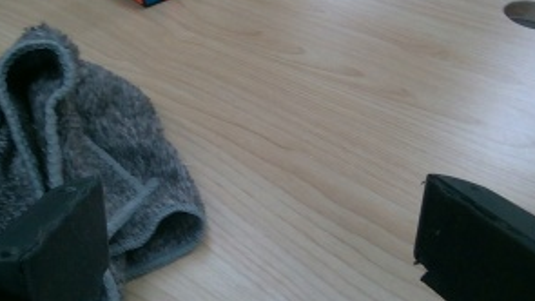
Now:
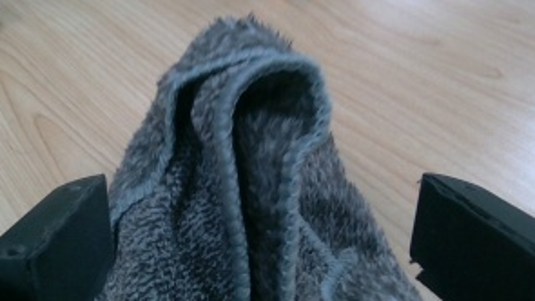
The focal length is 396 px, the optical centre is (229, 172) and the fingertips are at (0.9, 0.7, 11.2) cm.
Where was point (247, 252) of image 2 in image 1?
[36, 166]
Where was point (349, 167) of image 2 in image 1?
[173, 129]
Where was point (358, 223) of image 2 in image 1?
[162, 161]
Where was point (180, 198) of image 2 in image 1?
[7, 149]
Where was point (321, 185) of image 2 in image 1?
[130, 137]
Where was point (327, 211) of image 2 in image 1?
[136, 154]
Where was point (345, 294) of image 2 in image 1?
[144, 205]
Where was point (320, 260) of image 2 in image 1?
[129, 187]
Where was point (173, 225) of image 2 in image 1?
[1, 166]
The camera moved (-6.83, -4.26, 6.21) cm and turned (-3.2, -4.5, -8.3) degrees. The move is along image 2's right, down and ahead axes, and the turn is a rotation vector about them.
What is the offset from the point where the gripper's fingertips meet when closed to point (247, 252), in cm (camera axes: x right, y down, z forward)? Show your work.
In image 1: (36, 166)
Lens distortion: small
With the camera's turn undone = (36, 166) rotated by (3.2, 4.5, 8.3) degrees = (77, 120)
Shift in x = 77 - 247 = -170 px
Pixels from centre = 77 - 229 = -152 px
Depth = (focal length * move right - pixels from centre * move ahead) / shift = (396 * (-6.83) - (-152) * 6.21) / (-170) = (-2704.68 - (-943.92)) / (-170) = -1760.76 / (-170) = 10.4 cm
Right of the camera = (x - centre x) * depth / focal length = (247 - 229) * 10.4 / 396 = 0.5 cm
Down from the camera = (y - centre y) * depth / focal length = (252 - 172) * 10.4 / 396 = 2.1 cm
From the fingertips = (right, down, depth) - fingertips = (0.5, 2.1, 10.4) - (0.9, 0.7, 11.2) = (-0.4, 1.4, -0.8) cm
If I closed now, would that point be between the fingertips? maybe
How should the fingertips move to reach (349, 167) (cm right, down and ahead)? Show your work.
In image 1: (173, 129)
Lens distortion: small
With the camera's turn undone = (173, 129) rotated by (3.2, 4.5, 8.3) degrees = (212, 102)
Shift in x = 212 - 349 = -137 px
Pixels from centre = 212 - 229 = -17 px
Depth = (focal length * move right - pixels from centre * move ahead) / shift = (396 * (-6.83) - (-17) * 6.21) / (-137) = (-2704.68 - (-105.57)) / (-137) = -2599.11 / (-137) = 19.0 cm
Right of the camera = (x - centre x) * depth / focal length = (349 - 229) * 19.0 / 396 = 5.8 cm
Down from the camera = (y - centre y) * depth / focal length = (167 - 172) * 19.0 / 396 = -0.2 cm
From the fingertips = (right, down, depth) - fingertips = (5.8, -0.2, 19.0) - (0.9, 0.7, 11.2) = (4.9, -0.9, 7.8) cm
If I closed now, would that point be between the fingertips? no
